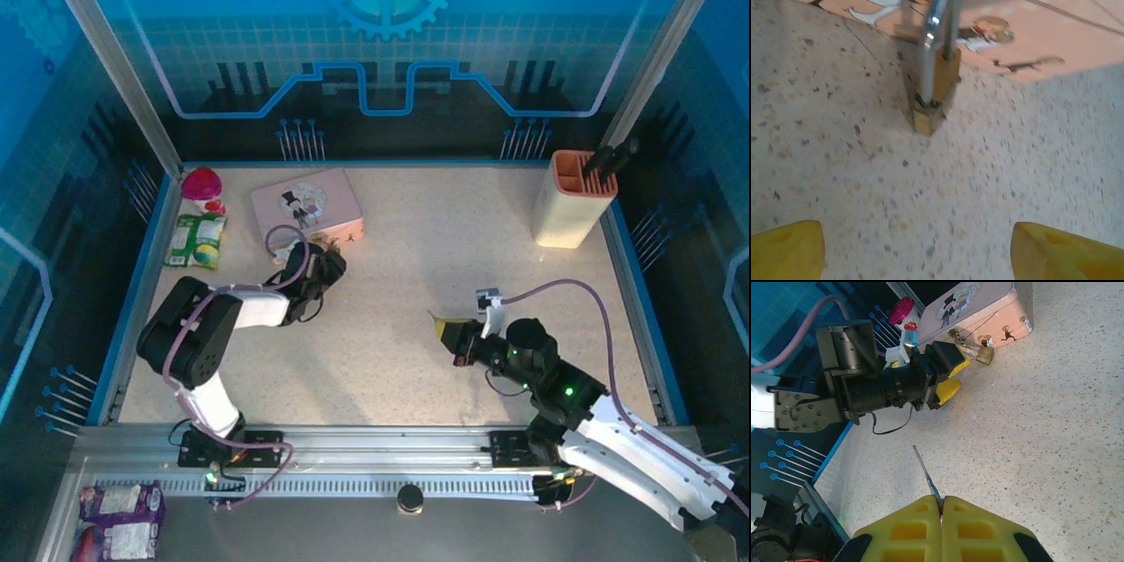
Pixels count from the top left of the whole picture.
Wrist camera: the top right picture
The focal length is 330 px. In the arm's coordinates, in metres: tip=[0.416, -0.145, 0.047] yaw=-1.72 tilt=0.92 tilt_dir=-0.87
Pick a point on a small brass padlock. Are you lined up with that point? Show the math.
Small brass padlock: at (933, 97)
Going straight down, the gripper lands at: (853, 225)
Offset right in the picture: about 0.017 m
Offset up in the picture: about 0.045 m
Picture right, in the arm's axes = (cos(yaw), sin(yaw)) = (cos(-1.72), sin(-1.72)) = (-0.149, -0.989)
Picture up, in the arm's axes = (-sin(yaw), cos(yaw)) = (0.989, -0.149)
Move = offset right * picture right + offset up * picture up = 0.017 * (-0.149, -0.989) + 0.045 * (0.989, -0.149) = (0.042, -0.024) m
Goal = tip + move = (0.416, -0.145) + (0.042, -0.024) = (0.458, -0.169) m
Length of the move = sqrt(0.042^2 + (-0.024)^2) = 0.048 m
Lined up (within 0.02 m)? 0.048 >= 0.02, so no
